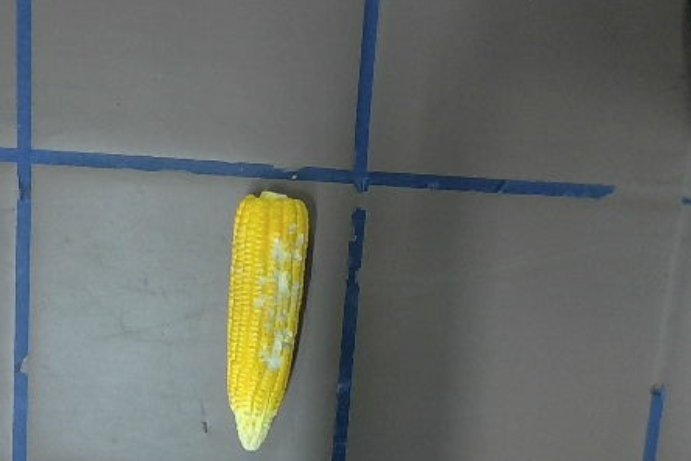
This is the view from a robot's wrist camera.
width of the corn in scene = 4.6 cm
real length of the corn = 18.2 cm
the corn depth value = 47.8 cm
